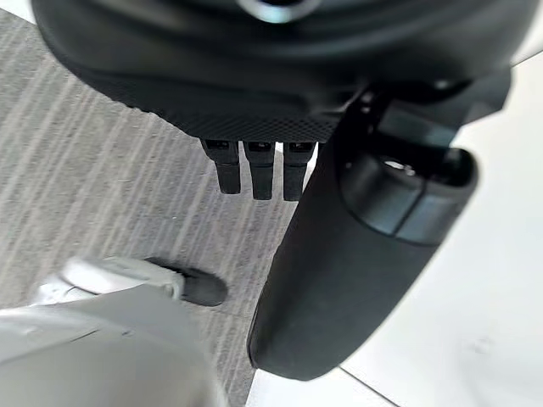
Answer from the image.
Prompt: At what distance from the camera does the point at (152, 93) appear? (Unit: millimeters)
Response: 54 mm.

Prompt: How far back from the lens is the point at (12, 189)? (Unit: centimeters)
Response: 46.7 cm.

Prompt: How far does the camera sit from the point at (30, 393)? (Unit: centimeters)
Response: 8.6 cm.

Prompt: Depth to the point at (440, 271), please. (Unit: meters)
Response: 0.301 m.

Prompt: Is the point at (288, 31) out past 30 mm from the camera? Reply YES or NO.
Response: YES.

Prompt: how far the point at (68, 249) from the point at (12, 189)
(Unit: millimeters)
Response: 149 mm.

